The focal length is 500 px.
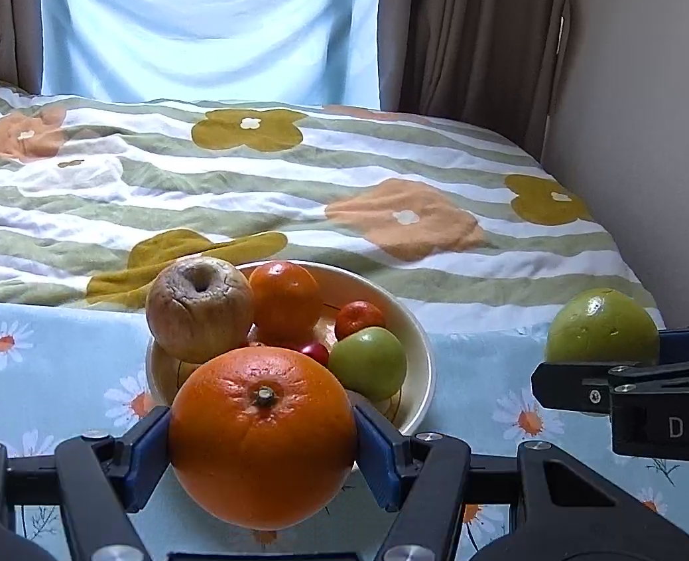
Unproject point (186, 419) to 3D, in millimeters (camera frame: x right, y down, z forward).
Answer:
(-41, 36, 122)

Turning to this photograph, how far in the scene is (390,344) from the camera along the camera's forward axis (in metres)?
0.33

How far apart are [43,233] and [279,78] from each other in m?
0.99

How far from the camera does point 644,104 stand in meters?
0.97

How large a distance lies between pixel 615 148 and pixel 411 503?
129.6 centimetres

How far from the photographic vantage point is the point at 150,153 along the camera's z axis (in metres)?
1.00

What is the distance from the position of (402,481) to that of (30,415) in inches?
12.18

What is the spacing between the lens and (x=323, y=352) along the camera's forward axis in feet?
1.12

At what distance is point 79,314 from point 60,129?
2.977 feet

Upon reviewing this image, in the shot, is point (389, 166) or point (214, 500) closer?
point (214, 500)

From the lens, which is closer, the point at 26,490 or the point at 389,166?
the point at 26,490

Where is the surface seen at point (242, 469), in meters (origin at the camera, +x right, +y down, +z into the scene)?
(-0.024, 0.047, 0.114)

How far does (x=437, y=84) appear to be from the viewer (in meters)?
1.43

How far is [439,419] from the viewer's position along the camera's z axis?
0.35 m

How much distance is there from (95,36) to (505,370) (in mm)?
1581

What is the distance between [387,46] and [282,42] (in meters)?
0.34

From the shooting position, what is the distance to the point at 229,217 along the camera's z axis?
33.35 inches

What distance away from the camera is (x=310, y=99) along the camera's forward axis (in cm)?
156.4

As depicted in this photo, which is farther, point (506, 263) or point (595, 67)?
point (595, 67)

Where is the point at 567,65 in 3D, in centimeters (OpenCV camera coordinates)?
(68.7, -63.4, 127.1)

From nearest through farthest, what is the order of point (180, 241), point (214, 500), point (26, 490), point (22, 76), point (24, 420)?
point (26, 490) → point (214, 500) → point (24, 420) → point (180, 241) → point (22, 76)

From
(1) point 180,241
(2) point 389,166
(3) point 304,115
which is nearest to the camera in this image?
(1) point 180,241

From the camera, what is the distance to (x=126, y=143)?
3.282ft
